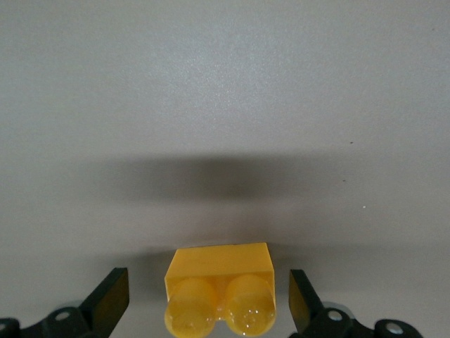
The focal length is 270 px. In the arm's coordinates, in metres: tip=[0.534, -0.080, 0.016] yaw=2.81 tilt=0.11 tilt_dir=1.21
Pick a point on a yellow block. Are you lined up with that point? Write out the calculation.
Yellow block: pixel (221, 282)
Going straight down, the gripper lands at: (210, 275)
Offset right in the image ≈ 0.007 m
Offset up in the image ≈ 0.001 m
Image right, in the arm's axes = (cos(yaw), sin(yaw)) = (cos(2.81), sin(2.81)) = (-0.946, 0.326)
Image up, in the arm's axes = (-sin(yaw), cos(yaw)) = (-0.326, -0.946)
Move = offset right × image right + offset up × image up = 0.007 × (-0.946, 0.326) + 0.001 × (-0.326, -0.946) = (-0.007, 0.001) m
Goal = tip + move = (0.534, -0.080) + (-0.007, 0.001) = (0.527, -0.079) m
Length of the move = √((-0.007)² + 0.001²) = 0.007 m
Lined up (within 0.02 m)? 0.007 < 0.02, so yes
